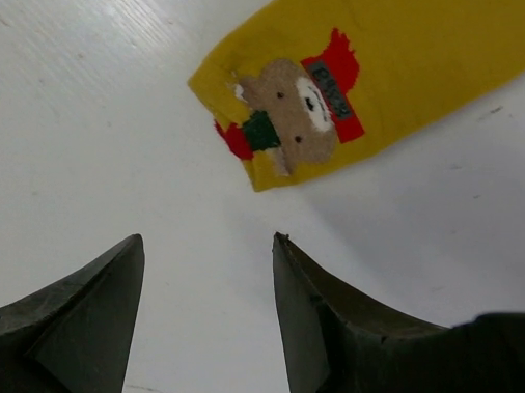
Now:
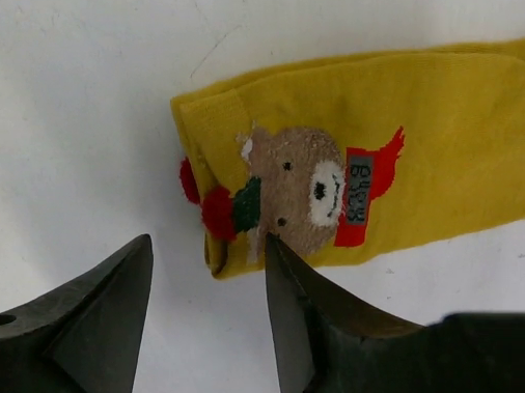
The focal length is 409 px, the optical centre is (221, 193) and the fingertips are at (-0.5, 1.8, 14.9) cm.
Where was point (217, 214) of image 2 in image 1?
[237, 142]
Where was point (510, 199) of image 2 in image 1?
[516, 43]
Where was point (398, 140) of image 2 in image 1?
[340, 39]
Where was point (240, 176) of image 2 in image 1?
[241, 111]
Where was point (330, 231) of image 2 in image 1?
[332, 132]
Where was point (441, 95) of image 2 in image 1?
out of view
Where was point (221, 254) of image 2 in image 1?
[250, 170]
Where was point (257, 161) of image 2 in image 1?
[254, 98]
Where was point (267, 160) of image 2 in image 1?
[263, 96]
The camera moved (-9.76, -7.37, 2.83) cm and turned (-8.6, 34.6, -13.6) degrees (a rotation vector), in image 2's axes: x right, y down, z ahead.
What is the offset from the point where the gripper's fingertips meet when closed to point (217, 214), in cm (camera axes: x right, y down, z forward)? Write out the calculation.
In image 1: (237, 142)
Lens distortion: small
Corrected for the turn = (237, 142) rotated by (8.6, -34.6, 13.6) degrees = (-16, 34)
Shift in x = -16 − 217 = -233 px
Pixels from centre = -16 − 221 = -237 px
Depth = (focal length × move right − pixels from centre × move ahead) / shift = (409 × (-9.76) − (-237) × 2.83) / (-233) = (-3991.84 − (-670.71)) / (-233) = -3321.13 / (-233) = 14.3 cm
Right of the camera = (x − centre x) × depth / focal length = (217 − 221) × 14.3 / 409 = -0.1 cm
Down from the camera = (y − centre y) × depth / focal length = (214 − 193) × 14.3 / 409 = 0.7 cm
Offset = (right, down, depth) − fingertips = (-0.1, 0.7, 14.3) − (-0.5, 1.8, 14.9) = (0.4, -1.1, -0.6) cm
If I closed now, would that point be between the fingertips? maybe
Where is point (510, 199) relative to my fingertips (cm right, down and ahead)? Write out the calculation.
In image 1: (516, 43)
Lens distortion: small
Corrected for the turn = (516, 43) rotated by (8.6, -34.6, 13.6) degrees = (265, 46)
Shift in x = 265 − 510 = -245 px
Pixels from centre = 265 − 221 = 44 px
Depth = (focal length × move right − pixels from centre × move ahead) / shift = (409 × (-9.76) − 44 × 2.83) / (-245) = (-3991.84 − 124.52) / (-245) = -4116.36 / (-245) = 16.8 cm
Right of the camera ≈ 12.1 cm
Down from the camera ≈ 0.2 cm
Offset = (right, down, depth) − fingertips = (12.1, 0.2, 16.8) − (-0.5, 1.8, 14.9) = (12.6, -1.6, 1.9) cm
If I closed now, would that point be between the fingertips? no
